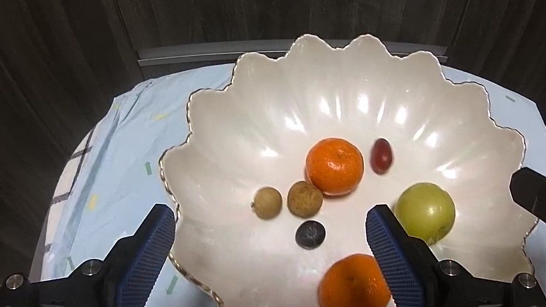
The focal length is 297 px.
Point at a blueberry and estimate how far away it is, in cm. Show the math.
Pixel: (310, 234)
Endpoints: (299, 246), (321, 224)
Apparent span = √((321 − 299)² + (246 − 224)²) = 31 px
Real span ≈ 2.3 cm
Distance from the camera = focal length × real span / apparent span = 297 × 2.3 / 31 = 22.0 cm
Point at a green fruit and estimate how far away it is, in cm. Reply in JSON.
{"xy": [426, 212], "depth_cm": 17.5}
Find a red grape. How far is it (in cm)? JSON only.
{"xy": [382, 155], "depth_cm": 24.0}
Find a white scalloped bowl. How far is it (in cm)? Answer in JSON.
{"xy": [254, 87], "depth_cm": 25.9}
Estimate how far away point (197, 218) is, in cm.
18.4
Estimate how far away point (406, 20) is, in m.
0.435
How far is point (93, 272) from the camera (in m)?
0.068
